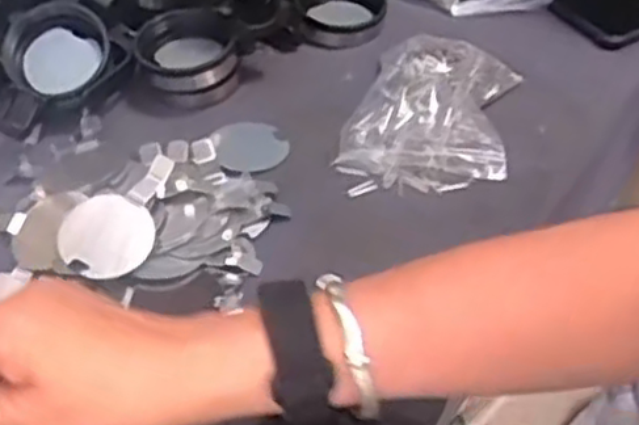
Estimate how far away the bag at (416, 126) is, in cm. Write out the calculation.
Edge pixels: (333, 161), (507, 161)
Physical span ≈ 11.9 cm
Span in the image = 507 − 333 = 174 px
Focal length ≈ 860 px
Depth = focal length × physical span / span in the image = 860 × 11.9 / 174 = 58.8 cm
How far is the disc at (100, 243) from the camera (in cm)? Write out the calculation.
Edge pixels: (56, 237), (156, 237)
Physical span ≈ 5.8 cm
Span in the image = 156 − 56 = 100 px
Depth = focal length × physical span / span in the image = 860 × 5.8 / 100 = 49.9 cm
